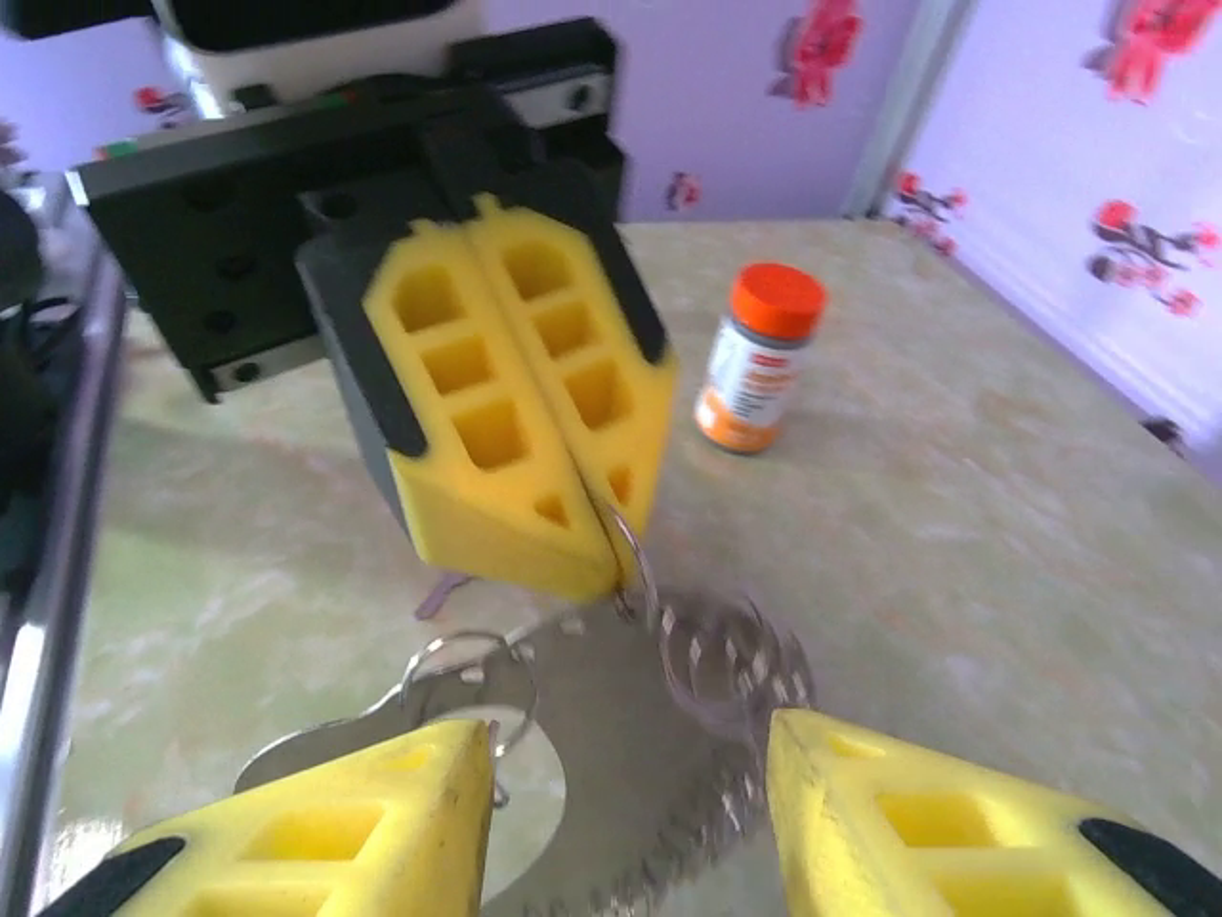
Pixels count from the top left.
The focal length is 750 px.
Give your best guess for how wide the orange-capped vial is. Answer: 5.3 centimeters
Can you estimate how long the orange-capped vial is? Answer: 11.4 centimeters
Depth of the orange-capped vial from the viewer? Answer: 42.2 centimeters
